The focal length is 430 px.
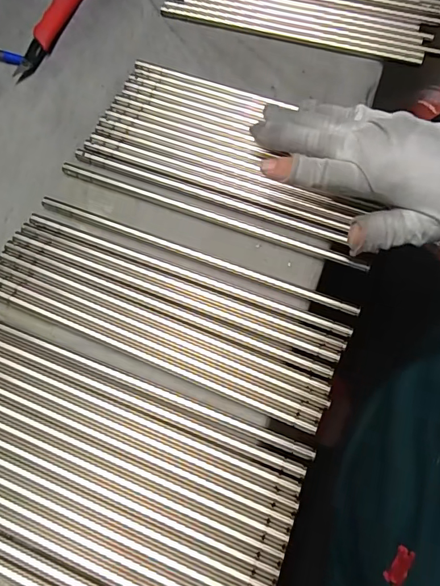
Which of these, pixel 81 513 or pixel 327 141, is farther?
pixel 327 141

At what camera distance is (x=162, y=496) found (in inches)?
9.71

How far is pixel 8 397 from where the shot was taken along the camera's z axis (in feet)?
0.87

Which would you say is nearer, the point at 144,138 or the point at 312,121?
the point at 312,121

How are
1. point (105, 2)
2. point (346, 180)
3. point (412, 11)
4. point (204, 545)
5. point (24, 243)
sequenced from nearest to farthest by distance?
1. point (204, 545)
2. point (346, 180)
3. point (24, 243)
4. point (105, 2)
5. point (412, 11)

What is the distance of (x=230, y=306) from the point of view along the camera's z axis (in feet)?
0.92

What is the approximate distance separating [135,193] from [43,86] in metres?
0.13

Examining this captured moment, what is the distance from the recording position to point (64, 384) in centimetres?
26.7

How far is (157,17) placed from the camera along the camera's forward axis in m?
0.36

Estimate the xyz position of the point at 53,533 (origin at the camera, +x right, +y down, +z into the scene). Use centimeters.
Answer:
(-8.8, 12.6, 24.1)

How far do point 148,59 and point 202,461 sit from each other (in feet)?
1.01

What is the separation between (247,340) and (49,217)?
163 millimetres

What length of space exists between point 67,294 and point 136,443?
10.3 cm

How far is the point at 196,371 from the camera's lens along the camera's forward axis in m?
0.27

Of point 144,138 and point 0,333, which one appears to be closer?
point 0,333

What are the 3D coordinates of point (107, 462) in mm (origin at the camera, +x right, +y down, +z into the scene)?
(-63, 94, 253)

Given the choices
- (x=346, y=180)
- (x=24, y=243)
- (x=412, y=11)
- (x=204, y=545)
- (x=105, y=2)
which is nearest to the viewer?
(x=204, y=545)

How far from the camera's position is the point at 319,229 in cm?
29.9

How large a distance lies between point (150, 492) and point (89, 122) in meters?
0.27

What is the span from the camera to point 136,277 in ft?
0.95

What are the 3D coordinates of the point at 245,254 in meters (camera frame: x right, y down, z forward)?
(0.018, -0.027, 0.299)

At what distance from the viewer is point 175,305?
11.08 inches

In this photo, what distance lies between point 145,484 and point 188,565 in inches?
1.75
